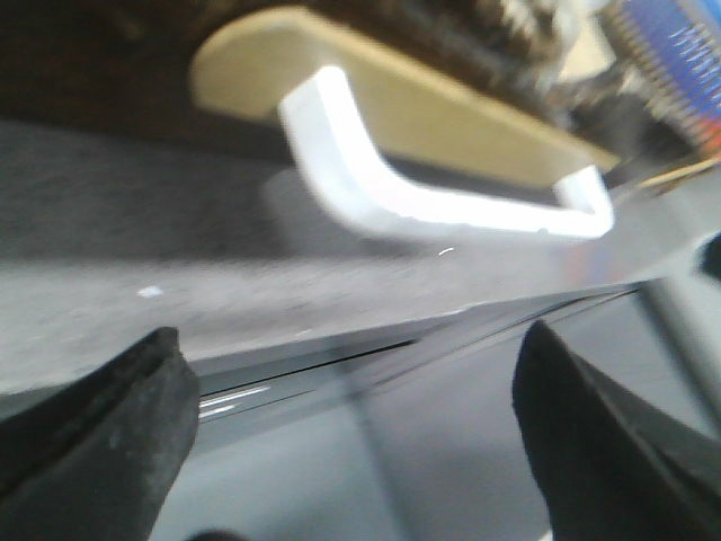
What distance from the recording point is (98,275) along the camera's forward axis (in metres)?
0.209

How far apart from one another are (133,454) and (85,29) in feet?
0.208

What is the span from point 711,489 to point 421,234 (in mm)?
70

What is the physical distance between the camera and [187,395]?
100 mm

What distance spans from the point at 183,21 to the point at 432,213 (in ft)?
0.195

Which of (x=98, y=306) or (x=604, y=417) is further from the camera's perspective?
(x=98, y=306)

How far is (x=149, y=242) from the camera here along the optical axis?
0.232 meters

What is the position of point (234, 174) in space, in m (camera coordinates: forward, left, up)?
(0.288, 0.066, 0.037)

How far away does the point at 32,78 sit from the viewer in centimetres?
8.8

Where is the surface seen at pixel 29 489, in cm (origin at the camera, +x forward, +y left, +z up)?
(6.1, 3.7, -2.7)

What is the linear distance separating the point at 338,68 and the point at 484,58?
3.5 cm

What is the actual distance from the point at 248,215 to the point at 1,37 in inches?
7.97

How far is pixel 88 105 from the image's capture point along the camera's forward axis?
0.320ft

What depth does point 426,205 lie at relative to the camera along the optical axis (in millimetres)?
115

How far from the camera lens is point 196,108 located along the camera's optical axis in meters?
0.106

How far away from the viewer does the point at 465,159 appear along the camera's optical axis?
0.157 m

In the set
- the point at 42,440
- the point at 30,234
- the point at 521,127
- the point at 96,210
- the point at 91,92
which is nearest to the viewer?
the point at 42,440

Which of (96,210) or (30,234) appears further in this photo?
(96,210)

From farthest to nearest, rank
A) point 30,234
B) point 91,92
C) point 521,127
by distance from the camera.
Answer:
point 30,234 → point 521,127 → point 91,92

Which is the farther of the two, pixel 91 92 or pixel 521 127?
pixel 521 127

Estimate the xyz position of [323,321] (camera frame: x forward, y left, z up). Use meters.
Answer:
(0.287, 0.020, -0.040)

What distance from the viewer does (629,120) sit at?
17.9 centimetres
